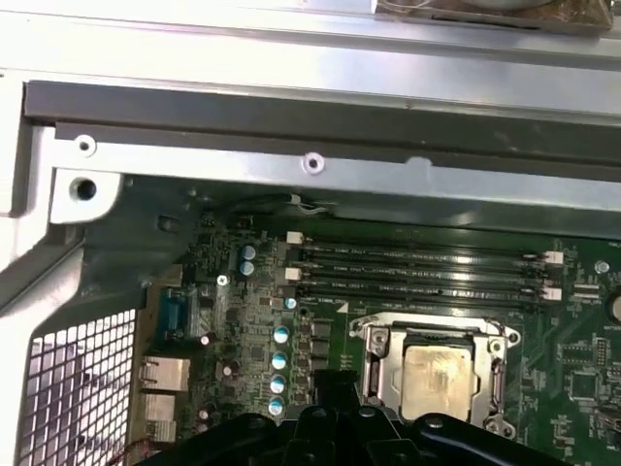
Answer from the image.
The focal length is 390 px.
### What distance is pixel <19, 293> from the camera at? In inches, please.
3.8

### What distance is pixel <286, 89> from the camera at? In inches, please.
10.3

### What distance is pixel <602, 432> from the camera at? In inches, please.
9.0

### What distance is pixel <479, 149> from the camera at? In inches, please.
3.2

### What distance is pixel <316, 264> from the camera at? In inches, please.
8.9

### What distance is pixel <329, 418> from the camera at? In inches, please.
4.4

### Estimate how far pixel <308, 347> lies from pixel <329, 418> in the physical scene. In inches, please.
4.6

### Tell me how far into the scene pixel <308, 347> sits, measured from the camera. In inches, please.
8.9

